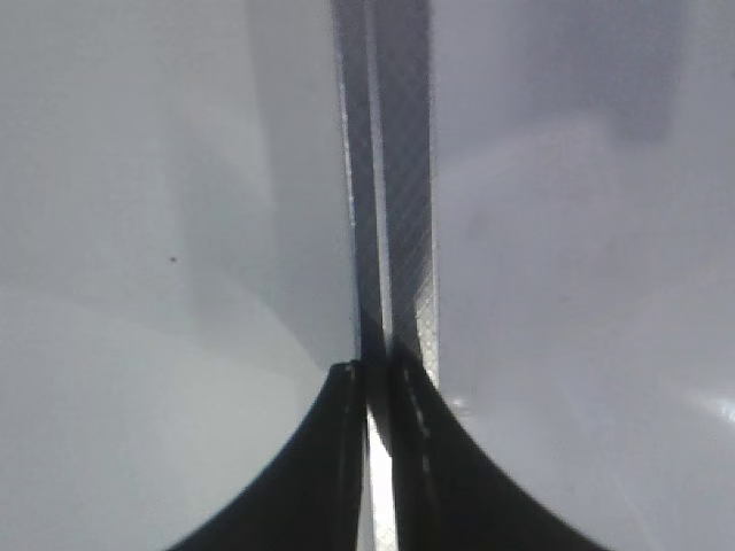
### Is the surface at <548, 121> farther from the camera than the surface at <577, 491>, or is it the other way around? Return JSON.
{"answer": "surface at <577, 491>"}

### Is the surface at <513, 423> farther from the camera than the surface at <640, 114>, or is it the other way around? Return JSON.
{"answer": "surface at <513, 423>"}

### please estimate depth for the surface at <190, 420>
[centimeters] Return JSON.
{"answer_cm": 12.8}

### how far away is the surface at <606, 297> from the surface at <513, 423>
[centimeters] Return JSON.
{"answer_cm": 3.5}

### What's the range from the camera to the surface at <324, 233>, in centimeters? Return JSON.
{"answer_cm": 11.3}

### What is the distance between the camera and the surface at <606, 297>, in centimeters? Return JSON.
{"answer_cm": 12.3}

